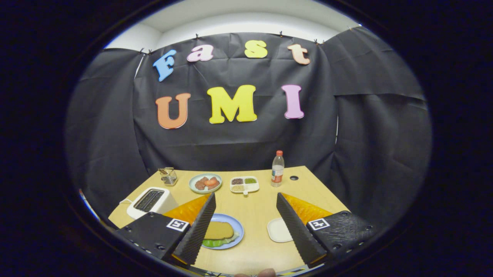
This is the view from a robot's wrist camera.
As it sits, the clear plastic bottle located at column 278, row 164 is 0.212 m tall.
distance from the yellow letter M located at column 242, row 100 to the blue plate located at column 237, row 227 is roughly 0.859 m
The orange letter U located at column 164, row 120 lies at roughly 0.808 m from the camera.
